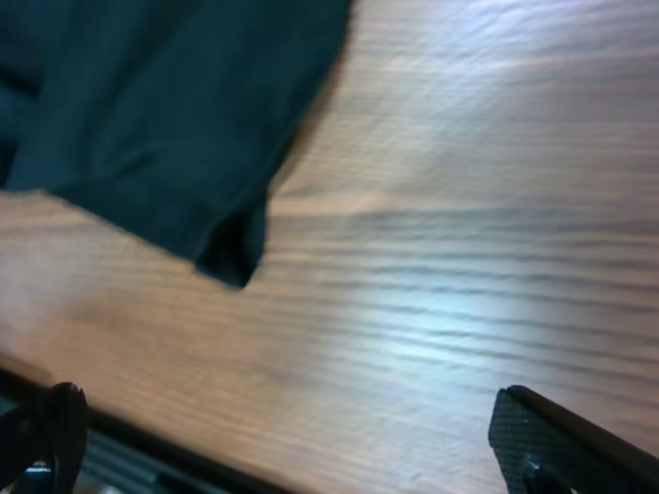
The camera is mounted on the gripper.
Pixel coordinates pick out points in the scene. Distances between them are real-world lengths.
How far is it from point x=346, y=39 over to point x=606, y=445? Reply in plain English. Answer: About 15.8 cm apart.
How far off is point x=202, y=238 from whoever took this picture? Reply in plain English. Answer: About 23.9 cm.
Work out how far point x=606, y=445 is from the camera's viewpoint. Reply in plain English. Answer: 6.9 cm, roughly.
